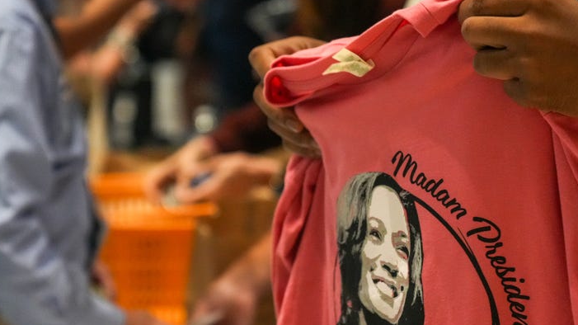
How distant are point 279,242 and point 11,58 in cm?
71

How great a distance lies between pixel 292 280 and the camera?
1482 millimetres

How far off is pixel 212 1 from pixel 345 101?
2.71 metres

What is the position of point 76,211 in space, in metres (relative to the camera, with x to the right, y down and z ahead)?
(-0.41, 0.09, 2.14)

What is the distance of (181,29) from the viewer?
526cm

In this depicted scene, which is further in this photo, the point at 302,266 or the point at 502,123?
the point at 302,266

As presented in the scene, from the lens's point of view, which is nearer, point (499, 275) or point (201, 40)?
point (499, 275)

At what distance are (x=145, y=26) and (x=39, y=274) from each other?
122 inches

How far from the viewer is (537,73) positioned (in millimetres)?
1080

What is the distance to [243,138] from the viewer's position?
3079mm

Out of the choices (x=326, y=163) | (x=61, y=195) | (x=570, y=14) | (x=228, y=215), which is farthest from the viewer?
(x=228, y=215)

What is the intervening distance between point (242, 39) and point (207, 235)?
4.68ft

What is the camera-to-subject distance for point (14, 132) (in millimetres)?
1930

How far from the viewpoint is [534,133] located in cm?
118

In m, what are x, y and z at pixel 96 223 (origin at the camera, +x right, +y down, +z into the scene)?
(-0.39, 0.12, 2.28)

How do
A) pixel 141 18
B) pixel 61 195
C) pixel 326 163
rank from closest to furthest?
pixel 326 163, pixel 61 195, pixel 141 18

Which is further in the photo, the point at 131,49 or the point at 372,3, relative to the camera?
the point at 131,49

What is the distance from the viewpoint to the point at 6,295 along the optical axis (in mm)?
1958

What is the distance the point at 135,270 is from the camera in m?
2.90

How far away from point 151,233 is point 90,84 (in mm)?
1344

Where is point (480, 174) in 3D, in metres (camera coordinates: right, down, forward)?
(0.20, 0.01, 1.22)

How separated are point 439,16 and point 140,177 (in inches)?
88.5

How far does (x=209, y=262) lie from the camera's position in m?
2.49
